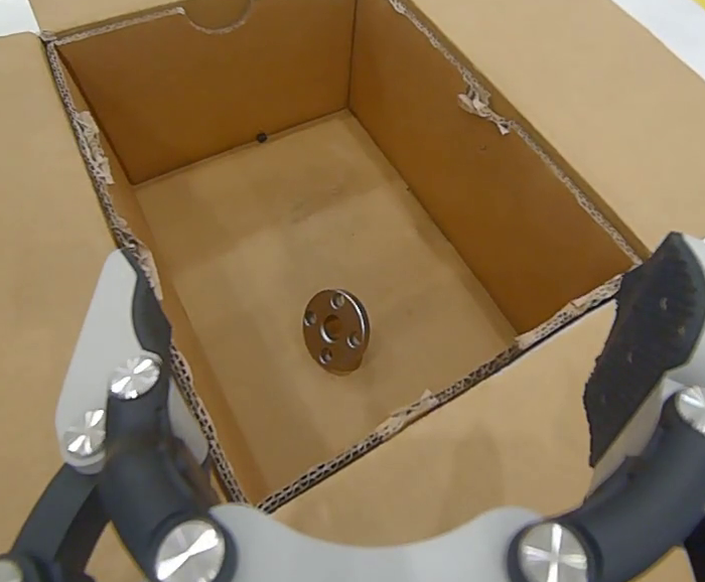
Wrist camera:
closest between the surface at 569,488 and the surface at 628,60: The surface at 569,488
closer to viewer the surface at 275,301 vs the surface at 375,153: The surface at 275,301
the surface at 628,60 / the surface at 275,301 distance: 30.9 cm
